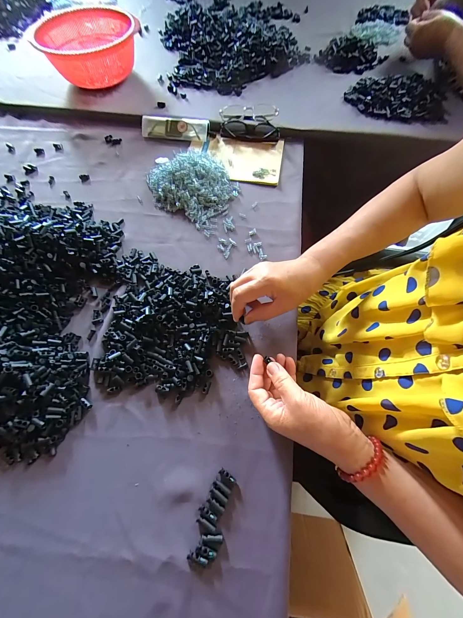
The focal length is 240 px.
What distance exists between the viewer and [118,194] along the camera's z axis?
50.1 centimetres

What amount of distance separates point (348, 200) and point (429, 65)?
37.0 cm

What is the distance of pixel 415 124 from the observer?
0.55 metres

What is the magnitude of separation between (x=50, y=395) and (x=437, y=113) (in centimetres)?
95.3

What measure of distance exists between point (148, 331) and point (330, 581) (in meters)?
0.59

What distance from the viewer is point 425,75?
1.988 feet

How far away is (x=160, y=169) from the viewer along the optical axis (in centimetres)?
49.5

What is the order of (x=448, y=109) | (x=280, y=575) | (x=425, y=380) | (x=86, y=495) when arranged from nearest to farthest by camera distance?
(x=425, y=380) → (x=280, y=575) → (x=86, y=495) → (x=448, y=109)

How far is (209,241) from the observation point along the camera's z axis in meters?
0.46

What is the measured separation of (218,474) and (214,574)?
9.6 cm

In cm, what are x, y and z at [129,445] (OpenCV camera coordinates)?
(-13.8, 18.5, 32.8)

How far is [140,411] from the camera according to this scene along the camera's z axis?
344mm

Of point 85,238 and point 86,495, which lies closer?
point 86,495

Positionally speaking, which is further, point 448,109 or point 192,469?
point 448,109

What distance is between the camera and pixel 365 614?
0.42 m

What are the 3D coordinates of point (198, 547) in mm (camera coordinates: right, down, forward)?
(-38, 276, 283)

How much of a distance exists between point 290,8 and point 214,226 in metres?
0.91

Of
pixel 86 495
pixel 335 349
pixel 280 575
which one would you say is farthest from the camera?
pixel 335 349

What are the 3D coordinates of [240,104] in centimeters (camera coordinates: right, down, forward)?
(2.0, -48.6, 57.0)

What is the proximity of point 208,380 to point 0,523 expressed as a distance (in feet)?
1.00

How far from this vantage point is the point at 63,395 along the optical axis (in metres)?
0.34

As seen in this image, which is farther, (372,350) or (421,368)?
(372,350)

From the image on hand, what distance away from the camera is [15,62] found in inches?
28.72
